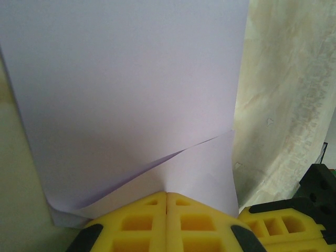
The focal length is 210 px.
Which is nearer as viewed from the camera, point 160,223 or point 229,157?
point 160,223

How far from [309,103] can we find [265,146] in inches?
5.30

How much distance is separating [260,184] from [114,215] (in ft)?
0.58

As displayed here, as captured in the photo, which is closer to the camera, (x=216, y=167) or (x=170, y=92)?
(x=170, y=92)

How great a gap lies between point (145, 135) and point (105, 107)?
0.80 inches

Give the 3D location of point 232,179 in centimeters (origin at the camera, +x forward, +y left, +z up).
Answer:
(14.2, -4.7, -3.5)

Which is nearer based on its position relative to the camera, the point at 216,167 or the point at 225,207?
the point at 216,167

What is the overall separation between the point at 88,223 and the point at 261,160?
0.533 feet

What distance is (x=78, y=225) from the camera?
66mm

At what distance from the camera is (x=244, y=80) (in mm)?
119

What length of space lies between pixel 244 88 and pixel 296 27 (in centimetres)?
8.1

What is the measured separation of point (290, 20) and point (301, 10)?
22mm

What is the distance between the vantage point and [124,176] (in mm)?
75

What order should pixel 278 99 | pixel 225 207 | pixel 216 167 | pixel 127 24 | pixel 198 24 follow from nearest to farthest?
pixel 127 24, pixel 198 24, pixel 216 167, pixel 225 207, pixel 278 99

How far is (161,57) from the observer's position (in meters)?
0.07

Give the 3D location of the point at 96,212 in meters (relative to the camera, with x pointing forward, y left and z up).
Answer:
(0.069, 0.023, -0.028)

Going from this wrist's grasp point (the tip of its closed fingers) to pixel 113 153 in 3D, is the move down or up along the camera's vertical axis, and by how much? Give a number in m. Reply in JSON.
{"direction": "up", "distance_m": 0.026}

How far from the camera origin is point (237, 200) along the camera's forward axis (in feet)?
0.51

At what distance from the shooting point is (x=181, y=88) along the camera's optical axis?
8.3cm

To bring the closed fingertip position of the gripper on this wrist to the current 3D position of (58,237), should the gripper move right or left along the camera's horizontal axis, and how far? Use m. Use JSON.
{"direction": "left", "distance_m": 0.033}

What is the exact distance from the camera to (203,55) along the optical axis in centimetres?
8.6

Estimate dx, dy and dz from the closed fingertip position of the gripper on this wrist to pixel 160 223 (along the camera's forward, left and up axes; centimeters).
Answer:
(-2.8, 0.2, 0.4)

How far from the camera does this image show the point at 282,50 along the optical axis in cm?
14.7

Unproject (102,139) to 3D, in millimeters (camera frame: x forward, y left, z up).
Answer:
(64, 19, -4)

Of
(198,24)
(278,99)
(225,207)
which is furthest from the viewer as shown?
(278,99)

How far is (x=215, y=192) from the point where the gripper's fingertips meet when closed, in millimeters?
47

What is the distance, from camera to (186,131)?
0.09 metres
